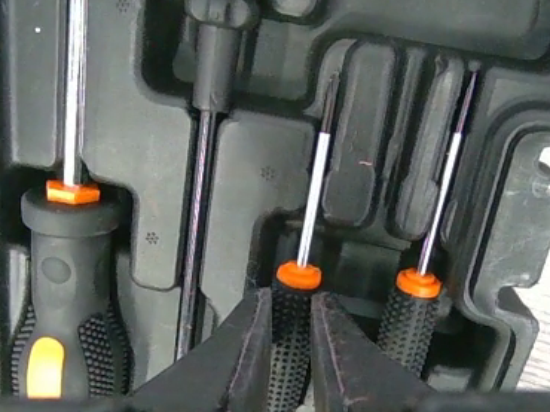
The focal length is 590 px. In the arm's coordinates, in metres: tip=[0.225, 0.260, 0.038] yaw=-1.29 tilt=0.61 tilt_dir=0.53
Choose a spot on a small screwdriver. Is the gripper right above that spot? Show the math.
Small screwdriver: pixel (296, 313)
Spot straight below the gripper: (289, 302)
Gap right in the image ≈ 0.003 m
Gap up in the image ≈ -0.001 m
Image right, in the arm's axes = (cos(yaw), sin(yaw)) = (cos(-1.29), sin(-1.29)) = (0.277, -0.961)
Image up, in the arm's axes = (-sin(yaw), cos(yaw)) = (0.961, 0.277)
Move = gap right · image right + gap up · image up = 0.003 · (0.277, -0.961) + (-0.001) · (0.961, 0.277) = (0.000, -0.003) m
Goal = tip + move = (0.225, 0.260) + (0.000, -0.003) = (0.225, 0.257) m
Distance to move = √(0.000² + (-0.003)²) = 0.003 m
Lined up (within 0.02 m)? 0.003 < 0.02, so yes
